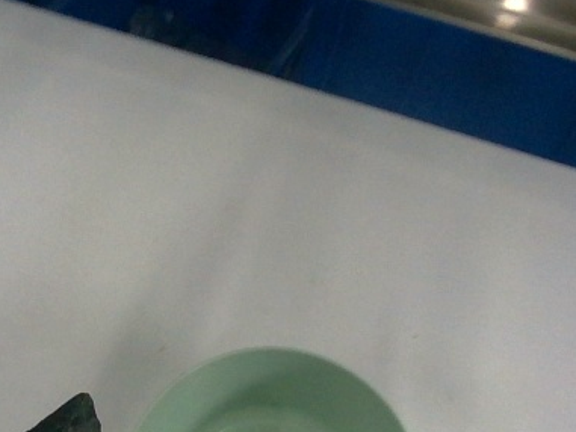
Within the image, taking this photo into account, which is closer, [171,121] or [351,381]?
[351,381]

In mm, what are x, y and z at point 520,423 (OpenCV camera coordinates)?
(117, 104, 294)

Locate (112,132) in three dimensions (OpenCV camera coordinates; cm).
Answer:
(-10.8, -5.1, 38.7)

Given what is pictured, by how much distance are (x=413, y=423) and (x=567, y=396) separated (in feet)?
0.285

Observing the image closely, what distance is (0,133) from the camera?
1.240 feet

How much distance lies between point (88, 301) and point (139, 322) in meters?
0.029

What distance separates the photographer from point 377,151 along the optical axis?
0.403 meters

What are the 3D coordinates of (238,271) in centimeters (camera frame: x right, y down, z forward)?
(-2.7, 3.1, 33.4)

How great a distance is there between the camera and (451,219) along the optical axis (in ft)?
1.227

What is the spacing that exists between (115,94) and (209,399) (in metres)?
0.224

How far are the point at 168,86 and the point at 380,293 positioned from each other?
200 mm

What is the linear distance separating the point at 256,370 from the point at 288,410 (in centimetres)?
3.0

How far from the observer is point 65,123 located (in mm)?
387

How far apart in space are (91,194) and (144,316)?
8.8cm

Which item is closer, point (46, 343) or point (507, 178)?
point (46, 343)

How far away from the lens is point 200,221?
1.156 feet

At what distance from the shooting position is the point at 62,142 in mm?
378

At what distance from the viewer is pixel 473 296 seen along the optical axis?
1.116 feet

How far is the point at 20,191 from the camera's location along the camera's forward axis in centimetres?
35.2

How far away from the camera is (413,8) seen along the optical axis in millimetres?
355

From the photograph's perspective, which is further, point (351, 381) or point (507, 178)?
point (507, 178)
